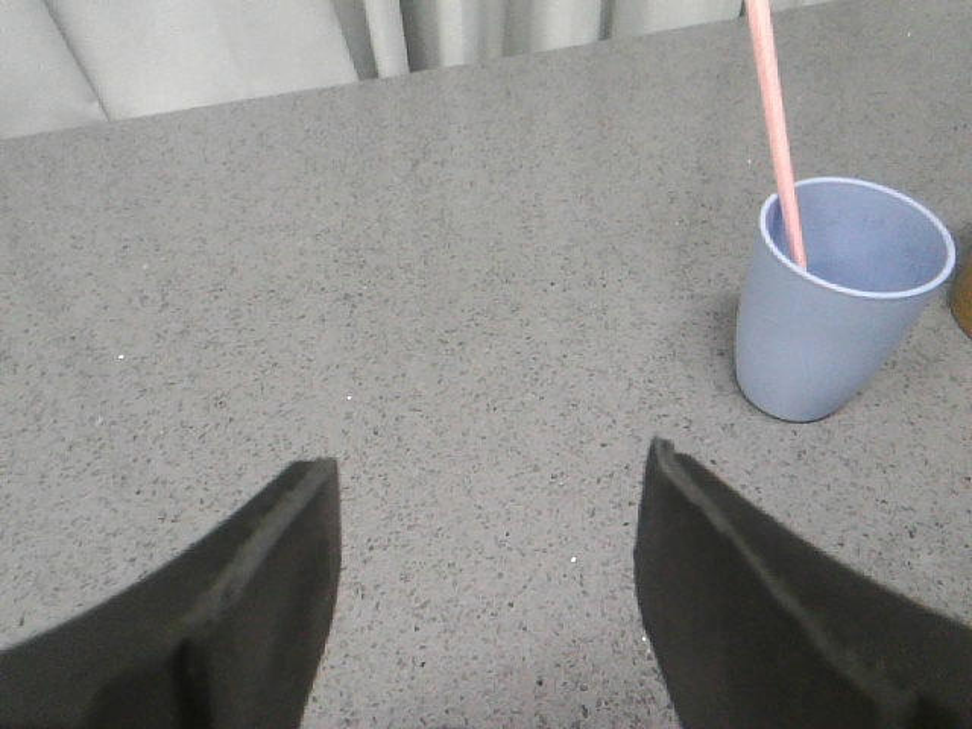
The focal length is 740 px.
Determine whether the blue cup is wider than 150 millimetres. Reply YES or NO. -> NO
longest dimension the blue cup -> roughly 117 millimetres
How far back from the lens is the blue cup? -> roughly 318 millimetres
